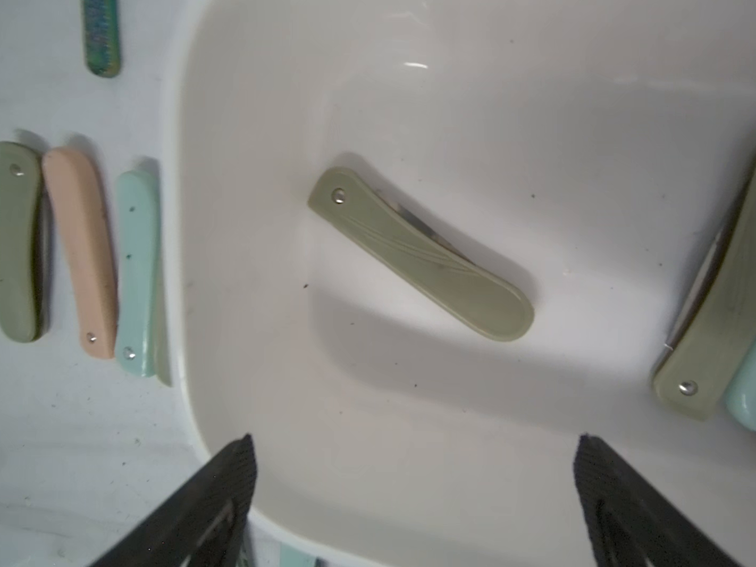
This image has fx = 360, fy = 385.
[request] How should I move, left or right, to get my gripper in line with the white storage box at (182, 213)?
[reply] left
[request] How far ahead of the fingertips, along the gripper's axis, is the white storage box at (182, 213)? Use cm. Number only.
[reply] 3.2
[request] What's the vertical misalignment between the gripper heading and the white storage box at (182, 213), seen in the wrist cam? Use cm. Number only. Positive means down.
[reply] -5.3
